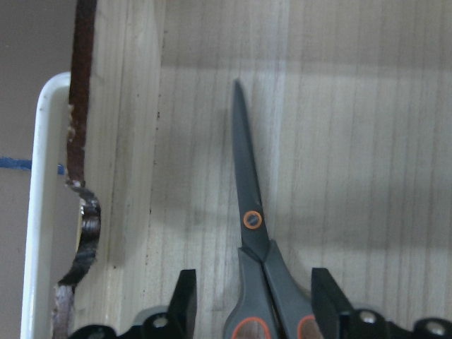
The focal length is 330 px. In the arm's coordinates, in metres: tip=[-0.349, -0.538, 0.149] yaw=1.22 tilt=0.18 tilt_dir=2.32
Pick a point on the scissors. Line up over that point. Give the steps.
Scissors: at (272, 300)
Where the gripper would land: (244, 269)
Gap right in the picture ≈ 0.016 m
Gap up in the picture ≈ -0.019 m
Picture right, in the arm's axes = (cos(yaw), sin(yaw)) = (cos(1.22), sin(1.22)) = (0.344, 0.939)
Picture up, in the arm's axes = (-sin(yaw), cos(yaw)) = (-0.939, 0.344)
Move = gap right × picture right + gap up × picture up = 0.016 × (0.344, 0.939) + (-0.019) × (-0.939, 0.344) = (0.023, 0.008) m
New position = tip + move = (-0.349, -0.538) + (0.023, 0.008) = (-0.326, -0.530) m
Distance to move = √(0.023² + 0.008²) = 0.024 m
Lined up before moving (within 0.02 m)? 0.024 ≥ 0.02, so no
